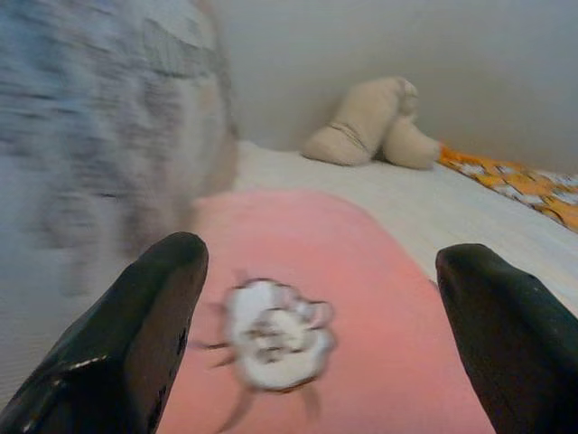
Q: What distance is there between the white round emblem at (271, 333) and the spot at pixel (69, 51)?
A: Approx. 19.6 centimetres
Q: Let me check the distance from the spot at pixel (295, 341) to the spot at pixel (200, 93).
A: Approx. 51.8 centimetres
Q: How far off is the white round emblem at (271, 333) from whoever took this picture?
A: Approx. 23.4 centimetres
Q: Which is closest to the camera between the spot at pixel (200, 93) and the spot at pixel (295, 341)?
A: The spot at pixel (295, 341)
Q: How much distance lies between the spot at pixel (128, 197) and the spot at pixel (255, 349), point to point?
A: Approx. 13.3 centimetres
